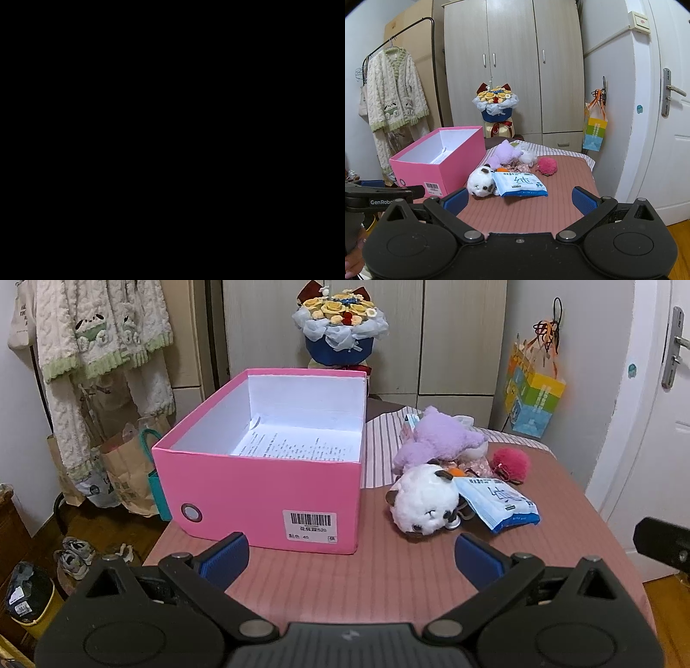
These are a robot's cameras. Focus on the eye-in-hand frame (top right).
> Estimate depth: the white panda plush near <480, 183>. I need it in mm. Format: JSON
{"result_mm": 352}
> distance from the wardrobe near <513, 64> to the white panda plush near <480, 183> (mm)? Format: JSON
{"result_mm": 980}
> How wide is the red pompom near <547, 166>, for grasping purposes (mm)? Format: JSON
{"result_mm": 60}
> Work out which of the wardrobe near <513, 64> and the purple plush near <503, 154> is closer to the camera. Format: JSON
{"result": "purple plush"}
